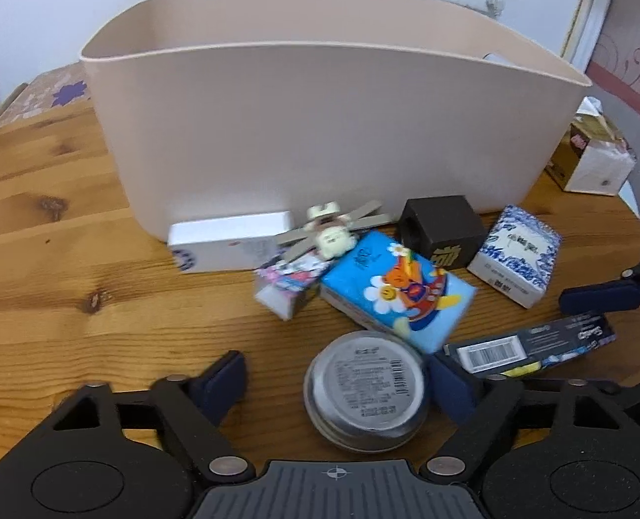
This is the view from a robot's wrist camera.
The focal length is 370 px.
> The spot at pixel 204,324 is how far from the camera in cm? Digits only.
17.6
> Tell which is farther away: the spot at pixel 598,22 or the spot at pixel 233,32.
spot at pixel 598,22
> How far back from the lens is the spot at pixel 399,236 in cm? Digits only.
20.9
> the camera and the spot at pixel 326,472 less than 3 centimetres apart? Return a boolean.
false
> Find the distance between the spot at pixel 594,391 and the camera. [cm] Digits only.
7.5
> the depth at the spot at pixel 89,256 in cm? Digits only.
19.8
